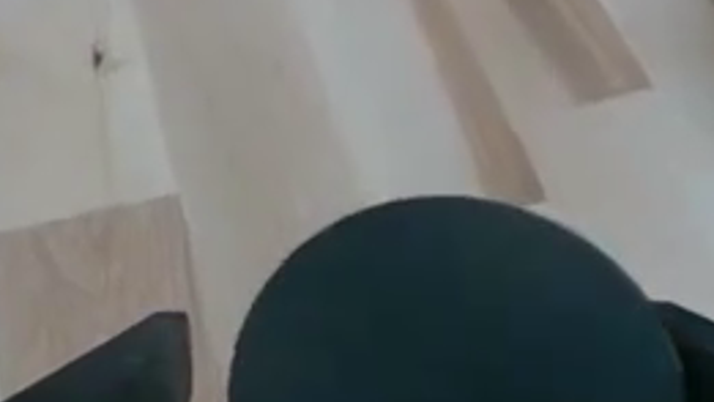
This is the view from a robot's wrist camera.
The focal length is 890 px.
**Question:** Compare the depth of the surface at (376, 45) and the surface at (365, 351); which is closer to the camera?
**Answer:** The surface at (365, 351).

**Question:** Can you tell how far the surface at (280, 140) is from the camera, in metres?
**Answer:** 0.226 meters.

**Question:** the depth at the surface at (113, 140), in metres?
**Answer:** 0.224 meters.

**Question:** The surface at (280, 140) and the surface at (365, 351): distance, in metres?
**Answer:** 0.143 meters.

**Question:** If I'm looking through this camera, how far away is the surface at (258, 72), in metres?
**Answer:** 0.239 meters.

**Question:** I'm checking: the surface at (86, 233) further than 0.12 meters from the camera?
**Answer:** Yes.

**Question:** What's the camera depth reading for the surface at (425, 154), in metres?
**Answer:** 0.226 meters.

